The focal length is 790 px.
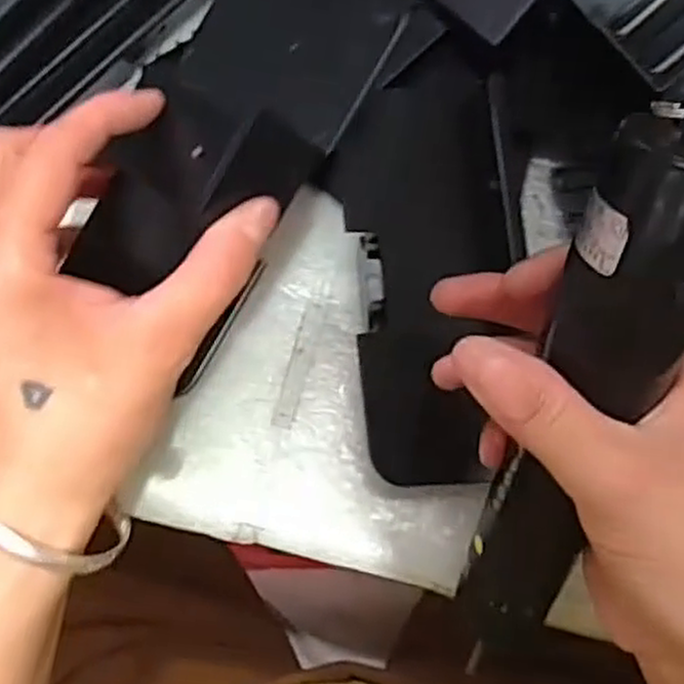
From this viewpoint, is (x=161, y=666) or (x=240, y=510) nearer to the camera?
(x=240, y=510)

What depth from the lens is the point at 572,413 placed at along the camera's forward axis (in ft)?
0.689

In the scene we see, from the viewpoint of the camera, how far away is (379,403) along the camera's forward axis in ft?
1.010

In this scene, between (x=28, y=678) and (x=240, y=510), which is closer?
(x=28, y=678)

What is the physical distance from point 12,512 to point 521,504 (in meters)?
0.159

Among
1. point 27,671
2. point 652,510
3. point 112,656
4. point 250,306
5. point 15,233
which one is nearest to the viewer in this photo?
point 652,510

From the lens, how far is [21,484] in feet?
0.772

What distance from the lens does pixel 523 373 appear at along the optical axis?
0.216 meters

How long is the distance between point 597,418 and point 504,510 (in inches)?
2.63

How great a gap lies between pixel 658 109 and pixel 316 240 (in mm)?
183

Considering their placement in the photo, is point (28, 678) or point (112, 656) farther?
point (112, 656)

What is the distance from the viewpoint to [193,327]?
0.242 m

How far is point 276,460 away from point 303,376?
37 mm

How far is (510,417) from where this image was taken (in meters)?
0.215

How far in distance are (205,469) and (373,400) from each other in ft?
0.253

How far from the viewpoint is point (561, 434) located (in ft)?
0.691

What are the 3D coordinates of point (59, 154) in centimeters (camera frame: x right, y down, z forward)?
(-8.3, -5.5, 22.8)

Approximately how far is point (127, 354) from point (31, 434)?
35 millimetres

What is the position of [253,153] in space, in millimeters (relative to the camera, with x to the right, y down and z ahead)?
(-27, -58, 240)

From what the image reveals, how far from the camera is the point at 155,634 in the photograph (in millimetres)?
456

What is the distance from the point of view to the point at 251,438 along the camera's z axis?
330 mm

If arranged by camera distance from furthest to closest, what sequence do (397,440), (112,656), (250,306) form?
(112,656), (250,306), (397,440)

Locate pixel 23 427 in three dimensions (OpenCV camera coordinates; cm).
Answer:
(-9.3, 2.4, 23.1)
